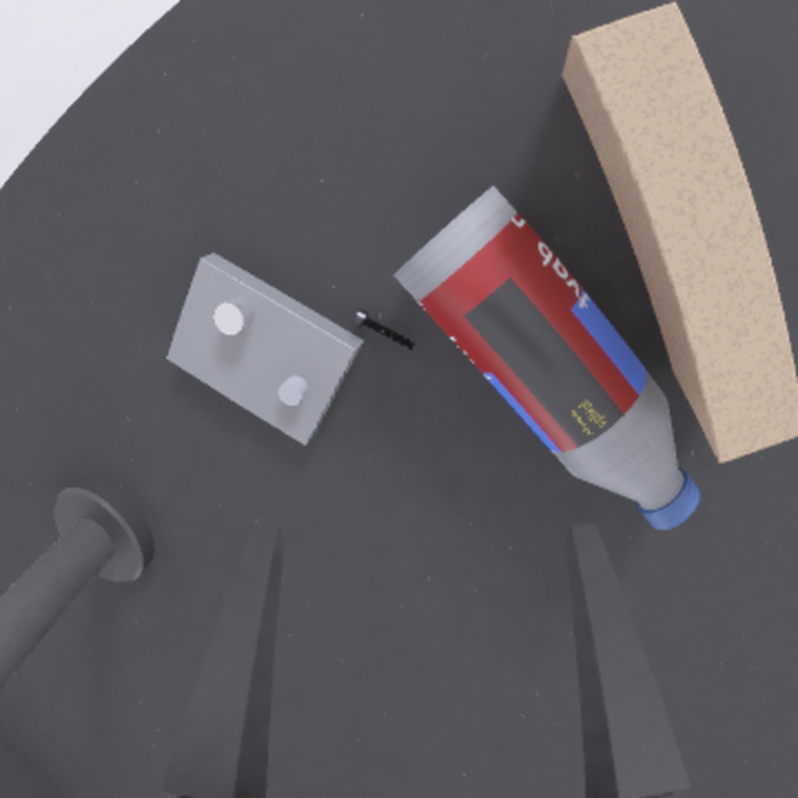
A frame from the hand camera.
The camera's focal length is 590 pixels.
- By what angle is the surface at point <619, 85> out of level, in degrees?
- 0°.
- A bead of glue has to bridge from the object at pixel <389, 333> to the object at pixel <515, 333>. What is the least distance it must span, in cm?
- 3cm.
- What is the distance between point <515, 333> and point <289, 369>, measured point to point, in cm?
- 13cm.
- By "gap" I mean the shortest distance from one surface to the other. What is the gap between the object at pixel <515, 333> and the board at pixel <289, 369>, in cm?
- 5cm.
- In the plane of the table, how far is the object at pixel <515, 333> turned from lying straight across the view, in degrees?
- 46°.
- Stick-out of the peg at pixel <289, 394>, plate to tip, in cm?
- 1cm.
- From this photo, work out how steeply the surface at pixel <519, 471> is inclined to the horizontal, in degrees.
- 0°.
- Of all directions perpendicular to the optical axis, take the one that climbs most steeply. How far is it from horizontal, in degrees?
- 28°.
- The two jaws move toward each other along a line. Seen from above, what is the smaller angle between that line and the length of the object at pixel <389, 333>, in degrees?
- 26°.
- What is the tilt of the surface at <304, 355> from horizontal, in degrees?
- 0°.
